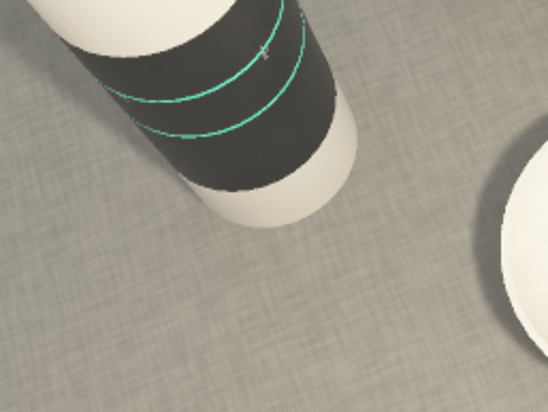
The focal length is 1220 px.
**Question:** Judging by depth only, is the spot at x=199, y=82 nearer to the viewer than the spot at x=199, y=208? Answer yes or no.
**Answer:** yes

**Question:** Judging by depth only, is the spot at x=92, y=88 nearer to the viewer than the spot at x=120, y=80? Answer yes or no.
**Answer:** no

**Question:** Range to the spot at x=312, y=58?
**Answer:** 464 millimeters

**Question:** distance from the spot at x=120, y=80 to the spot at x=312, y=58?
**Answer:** 81 millimeters

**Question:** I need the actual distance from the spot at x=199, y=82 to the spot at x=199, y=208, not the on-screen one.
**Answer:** 134 millimeters

